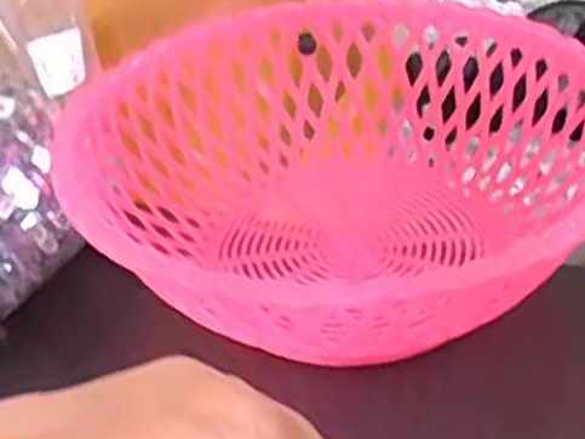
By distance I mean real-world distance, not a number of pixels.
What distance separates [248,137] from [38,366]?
0.205 meters

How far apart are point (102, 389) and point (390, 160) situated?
1.625 feet

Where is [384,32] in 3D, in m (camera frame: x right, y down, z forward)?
(0.062, -0.126, 0.641)

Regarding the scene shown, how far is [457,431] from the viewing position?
496 millimetres

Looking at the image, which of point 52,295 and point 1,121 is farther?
point 52,295

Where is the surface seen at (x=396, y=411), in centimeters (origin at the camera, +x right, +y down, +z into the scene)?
(5.6, 10.4, 50.0)

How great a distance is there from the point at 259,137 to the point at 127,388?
1.578 feet

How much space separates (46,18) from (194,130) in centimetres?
12.4

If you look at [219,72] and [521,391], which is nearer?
[521,391]

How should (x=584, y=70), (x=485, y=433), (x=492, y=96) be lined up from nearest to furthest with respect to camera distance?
(x=485, y=433), (x=584, y=70), (x=492, y=96)

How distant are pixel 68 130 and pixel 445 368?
248 millimetres

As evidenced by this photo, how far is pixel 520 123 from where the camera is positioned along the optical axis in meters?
0.596

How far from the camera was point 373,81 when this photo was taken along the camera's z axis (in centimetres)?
65.2

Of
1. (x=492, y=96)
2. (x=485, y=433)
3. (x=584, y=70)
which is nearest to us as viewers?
(x=485, y=433)

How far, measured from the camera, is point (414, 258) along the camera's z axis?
22.06 inches

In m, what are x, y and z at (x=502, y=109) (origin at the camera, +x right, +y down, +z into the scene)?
(0.136, -0.071, 0.609)

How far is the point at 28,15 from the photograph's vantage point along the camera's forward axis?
0.533 meters

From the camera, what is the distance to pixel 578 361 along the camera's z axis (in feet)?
1.644

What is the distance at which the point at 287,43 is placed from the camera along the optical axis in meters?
0.643

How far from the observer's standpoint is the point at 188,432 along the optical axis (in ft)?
0.505

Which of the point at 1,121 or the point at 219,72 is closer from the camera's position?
the point at 1,121

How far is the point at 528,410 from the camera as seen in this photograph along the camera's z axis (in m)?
0.498

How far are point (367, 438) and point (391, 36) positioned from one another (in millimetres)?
279
